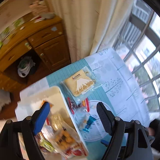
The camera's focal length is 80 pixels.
[request] If I'm looking through this camera, how far away is point <70, 45>? No need to be exact.
[reply] 71 cm
[request] If I'm looking through this camera, how far away is the white bin at pixel <65, 104>? No need to be exact.
[reply] 25 cm
[request] If I'm looking through this camera, how far away is point <122, 101>? No need to be exact.
[reply] 33 cm
[request] If I'm looking through this camera, how far away is point <89, 133>? No need to be exact.
[reply] 29 cm
